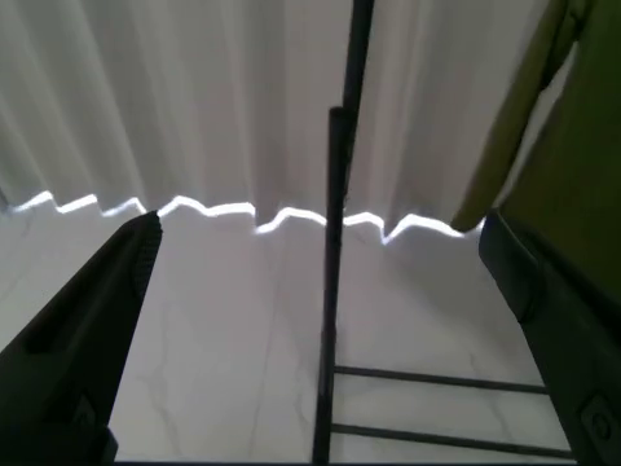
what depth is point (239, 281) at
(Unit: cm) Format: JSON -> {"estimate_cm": 124.4}
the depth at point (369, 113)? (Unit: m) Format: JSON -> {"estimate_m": 1.148}
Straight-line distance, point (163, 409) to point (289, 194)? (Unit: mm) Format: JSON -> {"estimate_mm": 752}
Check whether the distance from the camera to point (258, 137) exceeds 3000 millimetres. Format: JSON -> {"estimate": false}
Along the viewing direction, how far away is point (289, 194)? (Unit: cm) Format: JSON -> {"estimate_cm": 140.3}
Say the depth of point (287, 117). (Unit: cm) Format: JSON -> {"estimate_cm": 120.0}
